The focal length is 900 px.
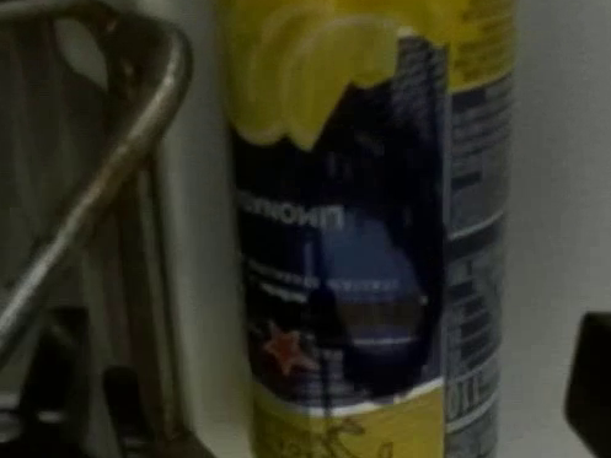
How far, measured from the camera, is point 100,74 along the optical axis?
18.7 centimetres

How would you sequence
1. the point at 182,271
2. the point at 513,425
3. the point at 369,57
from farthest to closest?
the point at 513,425
the point at 182,271
the point at 369,57

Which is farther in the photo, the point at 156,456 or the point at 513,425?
the point at 513,425

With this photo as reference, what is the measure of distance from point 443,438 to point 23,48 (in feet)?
0.384

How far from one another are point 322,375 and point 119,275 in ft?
0.166

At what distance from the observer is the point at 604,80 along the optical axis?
22.6 cm

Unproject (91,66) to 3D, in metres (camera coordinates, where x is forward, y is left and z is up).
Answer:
(0.185, 0.045, 0.034)

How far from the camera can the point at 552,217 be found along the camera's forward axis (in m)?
0.245

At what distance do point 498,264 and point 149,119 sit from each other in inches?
3.09

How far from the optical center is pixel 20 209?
0.618 ft

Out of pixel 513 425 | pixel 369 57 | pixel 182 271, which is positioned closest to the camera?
pixel 369 57

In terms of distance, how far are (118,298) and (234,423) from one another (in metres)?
0.045

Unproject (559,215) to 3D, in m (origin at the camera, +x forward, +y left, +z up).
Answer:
(0.244, -0.064, 0.003)

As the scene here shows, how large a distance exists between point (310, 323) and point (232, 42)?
5.6cm

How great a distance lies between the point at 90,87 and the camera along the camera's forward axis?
0.187 m

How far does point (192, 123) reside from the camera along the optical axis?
18.6 centimetres

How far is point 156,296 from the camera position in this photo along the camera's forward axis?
20.0 centimetres

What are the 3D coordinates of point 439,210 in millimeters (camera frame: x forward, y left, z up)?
(170, -24, 3)

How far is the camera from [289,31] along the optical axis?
0.516 ft

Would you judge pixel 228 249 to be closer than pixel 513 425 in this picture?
Yes

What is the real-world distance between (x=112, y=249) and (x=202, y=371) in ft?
0.130

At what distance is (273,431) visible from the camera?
19.6 cm
